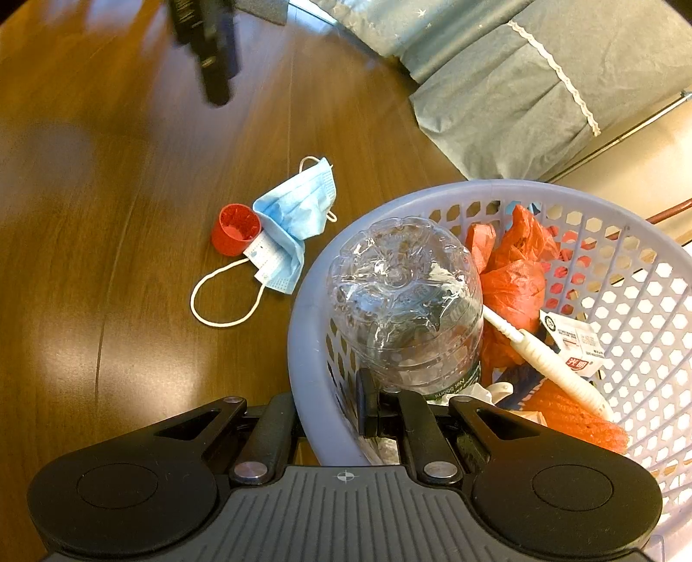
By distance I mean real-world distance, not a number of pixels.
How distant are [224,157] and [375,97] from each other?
38.1 centimetres

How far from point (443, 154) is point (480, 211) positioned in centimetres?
48.1

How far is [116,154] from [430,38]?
2.768 ft

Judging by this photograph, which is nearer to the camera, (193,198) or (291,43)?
(193,198)

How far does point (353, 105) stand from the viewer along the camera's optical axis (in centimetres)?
43.0

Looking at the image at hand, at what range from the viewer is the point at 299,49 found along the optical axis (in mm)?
446

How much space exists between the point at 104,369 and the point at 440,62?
95.9 cm

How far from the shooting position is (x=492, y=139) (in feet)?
2.00

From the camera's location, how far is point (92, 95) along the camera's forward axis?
20.9 centimetres

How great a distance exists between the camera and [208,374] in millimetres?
224

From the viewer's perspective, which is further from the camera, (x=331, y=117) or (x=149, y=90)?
(x=331, y=117)

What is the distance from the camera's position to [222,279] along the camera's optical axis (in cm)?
25.9

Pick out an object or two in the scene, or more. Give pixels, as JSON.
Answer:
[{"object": "basket", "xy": [302, 320]}]

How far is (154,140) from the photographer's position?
0.810 feet

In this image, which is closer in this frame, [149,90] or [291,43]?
[149,90]

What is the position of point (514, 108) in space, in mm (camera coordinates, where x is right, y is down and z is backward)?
(409, -454, -554)

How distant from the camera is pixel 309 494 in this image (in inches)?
1.99

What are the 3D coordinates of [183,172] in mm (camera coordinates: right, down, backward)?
(-138, -124, -258)
